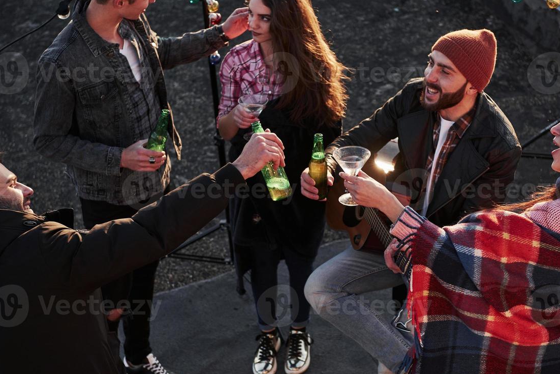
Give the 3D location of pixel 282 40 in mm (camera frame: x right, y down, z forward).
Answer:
(13, -759, 3729)

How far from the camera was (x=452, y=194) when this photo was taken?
3.39 meters

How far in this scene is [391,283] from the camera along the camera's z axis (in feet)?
11.9

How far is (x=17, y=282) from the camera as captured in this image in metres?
2.38

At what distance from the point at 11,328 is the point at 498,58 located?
5640mm

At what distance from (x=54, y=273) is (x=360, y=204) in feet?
4.62

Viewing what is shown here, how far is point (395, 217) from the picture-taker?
9.98ft

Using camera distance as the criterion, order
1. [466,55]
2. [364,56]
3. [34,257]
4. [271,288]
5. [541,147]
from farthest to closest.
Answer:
[364,56] > [541,147] > [271,288] > [466,55] > [34,257]

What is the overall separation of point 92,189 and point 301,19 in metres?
1.40

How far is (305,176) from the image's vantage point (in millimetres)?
3518

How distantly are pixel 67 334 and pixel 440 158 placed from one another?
1916 millimetres

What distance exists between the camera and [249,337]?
4.38 meters

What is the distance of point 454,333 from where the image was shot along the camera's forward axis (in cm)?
286

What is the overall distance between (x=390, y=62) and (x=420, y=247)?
4324 mm

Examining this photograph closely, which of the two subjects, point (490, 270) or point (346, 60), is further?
point (346, 60)

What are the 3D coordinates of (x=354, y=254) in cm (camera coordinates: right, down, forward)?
(38, 34, 363)

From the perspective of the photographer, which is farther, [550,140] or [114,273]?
[550,140]

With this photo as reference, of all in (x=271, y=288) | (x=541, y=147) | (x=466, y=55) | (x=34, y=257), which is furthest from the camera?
(x=541, y=147)

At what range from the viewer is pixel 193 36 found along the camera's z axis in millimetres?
4180

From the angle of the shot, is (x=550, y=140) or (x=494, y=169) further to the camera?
(x=550, y=140)

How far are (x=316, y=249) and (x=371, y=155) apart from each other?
645mm

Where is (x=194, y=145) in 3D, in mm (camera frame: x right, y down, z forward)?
(-737, -354, 6208)

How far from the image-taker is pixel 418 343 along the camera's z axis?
2.95 metres
